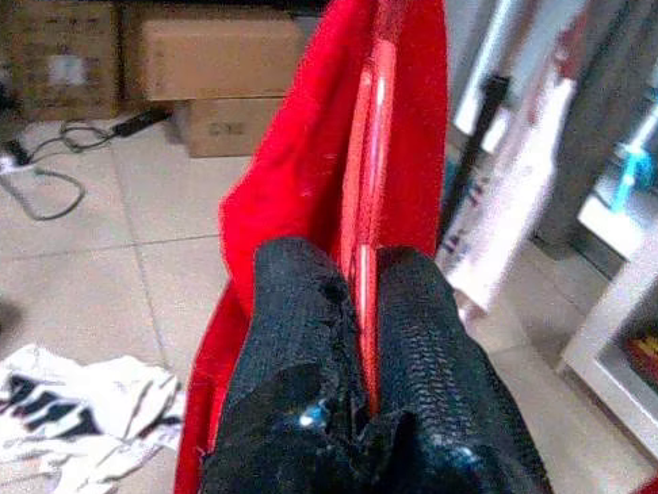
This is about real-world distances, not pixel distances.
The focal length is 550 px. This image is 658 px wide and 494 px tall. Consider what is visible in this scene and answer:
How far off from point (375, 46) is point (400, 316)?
0.06 m

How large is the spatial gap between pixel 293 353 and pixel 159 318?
112.4 centimetres

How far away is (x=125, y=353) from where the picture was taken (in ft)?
3.42

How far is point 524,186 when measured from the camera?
0.52 m

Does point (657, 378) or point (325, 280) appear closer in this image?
point (325, 280)

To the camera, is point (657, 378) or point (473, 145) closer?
point (473, 145)

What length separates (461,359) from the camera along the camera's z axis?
68 mm

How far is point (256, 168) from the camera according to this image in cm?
13.7

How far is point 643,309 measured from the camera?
1051 mm

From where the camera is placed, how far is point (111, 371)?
1.00 metres

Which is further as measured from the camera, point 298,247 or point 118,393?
point 118,393

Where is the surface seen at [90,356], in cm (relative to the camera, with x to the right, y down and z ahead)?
(-45.4, 20.8, 102.7)

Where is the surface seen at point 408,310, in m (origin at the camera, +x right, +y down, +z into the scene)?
(0.010, 0.008, 0.074)

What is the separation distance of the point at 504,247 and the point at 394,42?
1.465ft

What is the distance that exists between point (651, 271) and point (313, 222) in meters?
1.03

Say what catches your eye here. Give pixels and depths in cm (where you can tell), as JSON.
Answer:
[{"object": "white cloth", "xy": [76, 414], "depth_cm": 92.1}, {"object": "cardboard boxes", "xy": [217, 56]}]

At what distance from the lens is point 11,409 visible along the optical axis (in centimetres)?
93.4

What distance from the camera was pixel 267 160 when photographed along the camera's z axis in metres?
0.13
